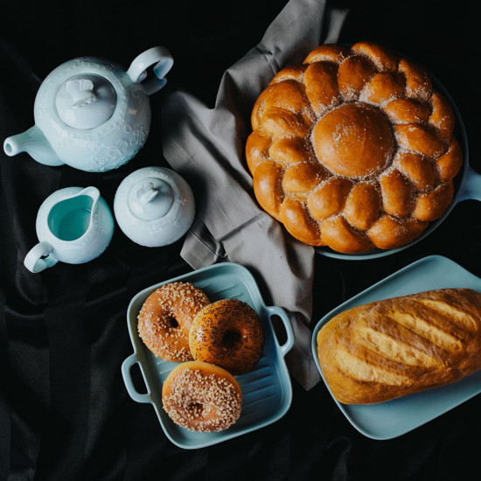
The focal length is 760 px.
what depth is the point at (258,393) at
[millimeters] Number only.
1078
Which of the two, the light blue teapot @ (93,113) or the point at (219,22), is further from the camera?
point at (219,22)
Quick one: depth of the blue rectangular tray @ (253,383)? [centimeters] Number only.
107.9
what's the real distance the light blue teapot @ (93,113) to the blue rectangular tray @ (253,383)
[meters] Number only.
0.434
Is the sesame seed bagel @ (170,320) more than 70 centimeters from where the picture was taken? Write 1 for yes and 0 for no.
1
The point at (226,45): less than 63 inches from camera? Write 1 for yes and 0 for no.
1
